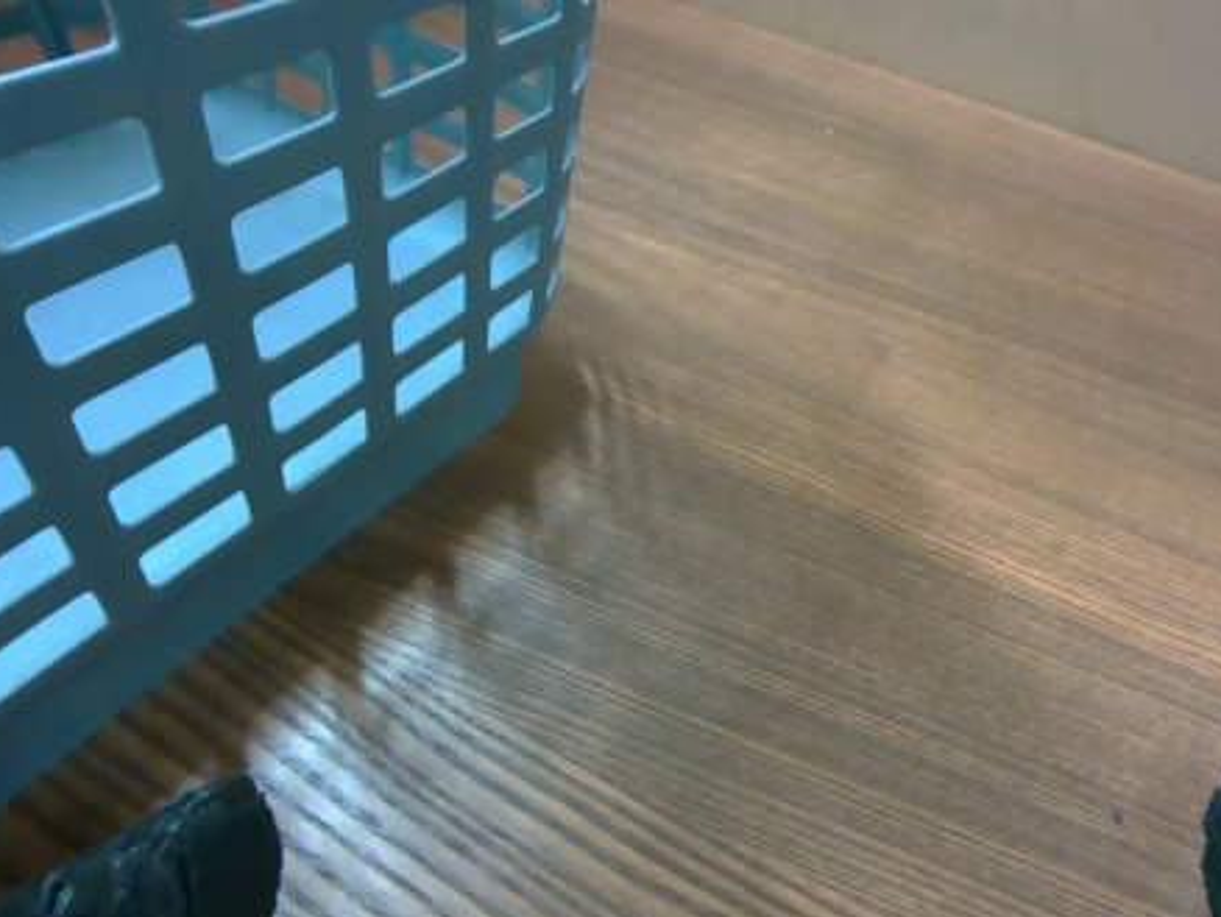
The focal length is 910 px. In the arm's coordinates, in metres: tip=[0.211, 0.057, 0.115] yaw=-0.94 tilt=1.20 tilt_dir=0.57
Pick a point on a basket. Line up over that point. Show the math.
Basket: pixel (207, 204)
Spot straight below the gripper: below the image
Error right in the image: about -0.091 m
Error up in the image: about 0.100 m
Image right, in the arm's axes = (cos(yaw), sin(yaw)) = (cos(-0.94), sin(-0.94)) = (0.590, -0.808)
Image up, in the arm's axes = (-sin(yaw), cos(yaw)) = (0.808, 0.590)
Move = error right * image right + error up * image up = -0.091 * (0.590, -0.808) + 0.100 * (0.808, 0.590) = (0.027, 0.133) m
Goal = tip + move = (0.211, 0.057) + (0.027, 0.133) = (0.238, 0.190) m
Length of the move = sqrt(0.027^2 + 0.133^2) = 0.136 m
Lined up already (within 0.02 m)? 0.136 >= 0.02, so no
